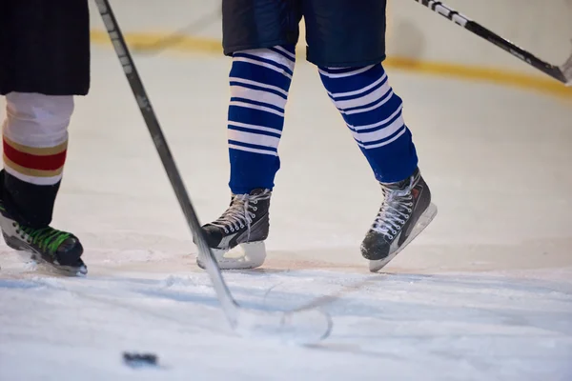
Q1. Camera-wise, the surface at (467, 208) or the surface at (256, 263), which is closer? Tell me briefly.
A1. the surface at (256, 263)

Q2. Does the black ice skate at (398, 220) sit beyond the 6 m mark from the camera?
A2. nope

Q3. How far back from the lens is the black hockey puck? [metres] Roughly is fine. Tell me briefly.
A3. 2.2 m or so.

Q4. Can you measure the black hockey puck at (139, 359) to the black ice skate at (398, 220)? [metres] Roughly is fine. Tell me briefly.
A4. The distance is about 1.0 m.

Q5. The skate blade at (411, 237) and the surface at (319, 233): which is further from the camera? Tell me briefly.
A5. The more distant is the surface at (319, 233).

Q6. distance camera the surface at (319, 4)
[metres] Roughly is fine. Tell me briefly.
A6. 2.8 m or so.

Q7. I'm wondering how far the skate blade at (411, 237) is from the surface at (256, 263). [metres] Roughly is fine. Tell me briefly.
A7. That's roughly 0.4 m.

